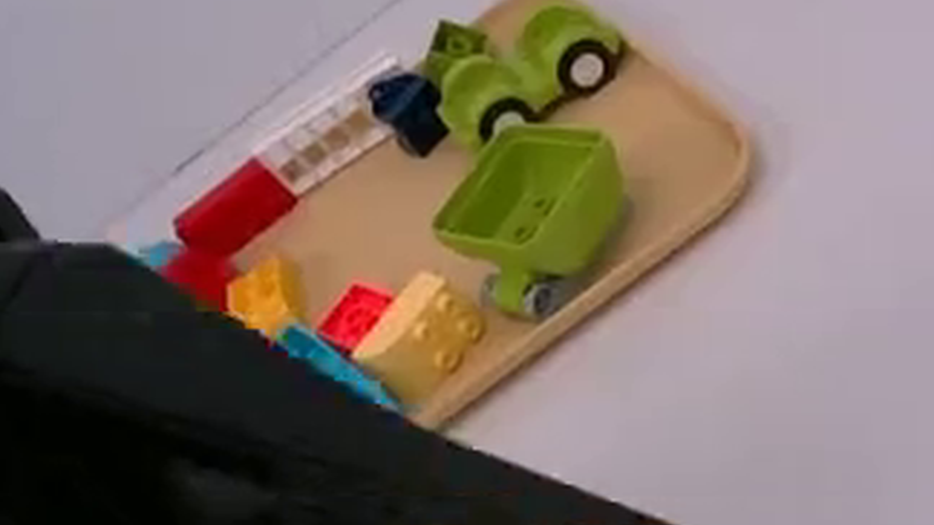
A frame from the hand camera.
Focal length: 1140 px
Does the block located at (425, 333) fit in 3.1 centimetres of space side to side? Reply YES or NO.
NO.

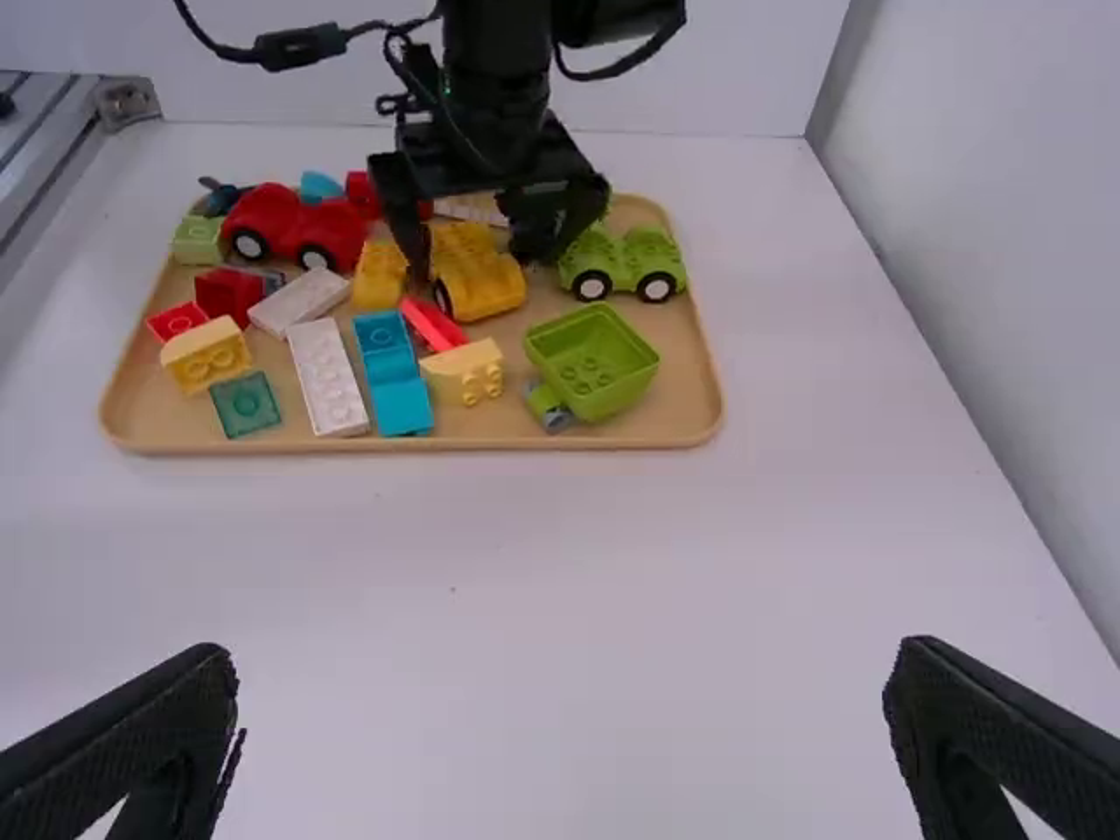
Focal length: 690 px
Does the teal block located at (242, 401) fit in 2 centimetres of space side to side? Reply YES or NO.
NO.

